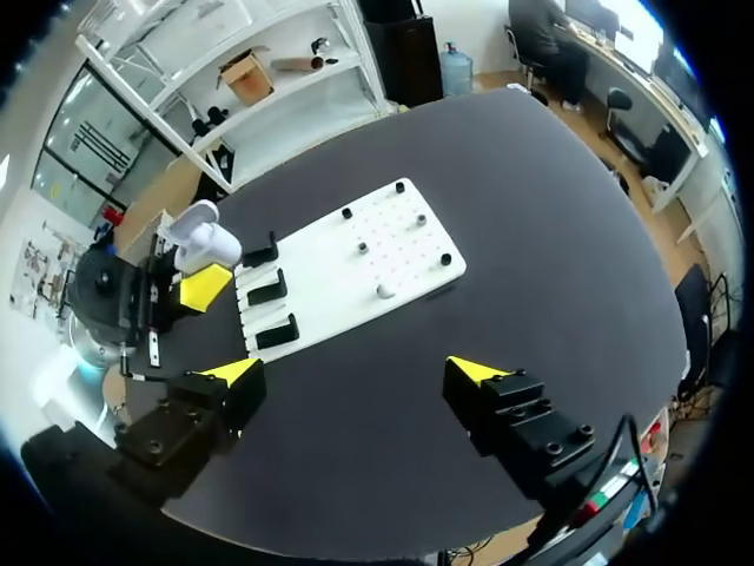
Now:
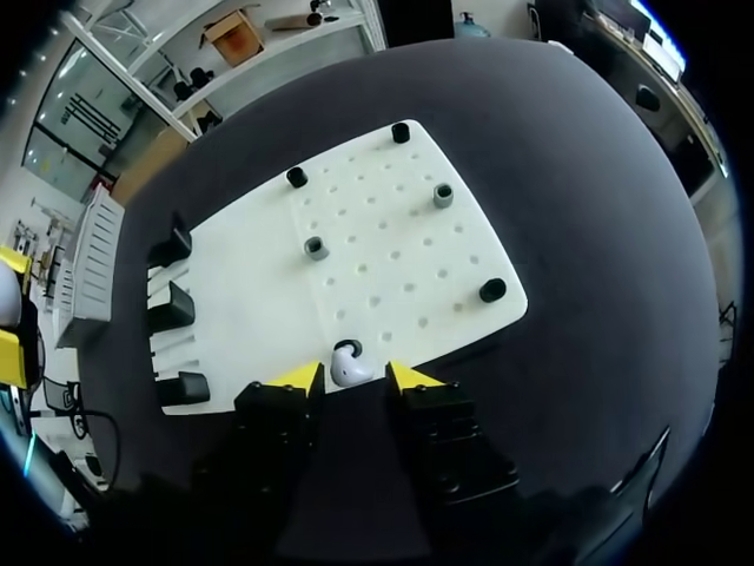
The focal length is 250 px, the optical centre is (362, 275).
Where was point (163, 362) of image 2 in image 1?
[258, 325]
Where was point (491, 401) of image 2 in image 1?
[454, 313]
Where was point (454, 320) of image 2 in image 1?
[429, 274]
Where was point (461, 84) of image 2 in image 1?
[434, 147]
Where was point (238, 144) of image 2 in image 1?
[297, 189]
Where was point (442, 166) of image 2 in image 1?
[421, 205]
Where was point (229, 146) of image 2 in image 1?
[289, 190]
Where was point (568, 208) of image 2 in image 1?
[492, 217]
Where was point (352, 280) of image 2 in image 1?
[381, 261]
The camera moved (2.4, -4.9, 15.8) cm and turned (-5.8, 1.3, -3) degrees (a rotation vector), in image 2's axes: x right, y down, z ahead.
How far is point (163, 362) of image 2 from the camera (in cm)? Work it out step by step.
Match in image 1: (258, 325)
Lens distortion: too large to triangulate
Depth ≈ 16.3 cm
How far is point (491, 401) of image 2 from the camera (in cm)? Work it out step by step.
Match in image 1: (454, 313)
Lens distortion: too large to triangulate
Depth ≈ 11.0 cm
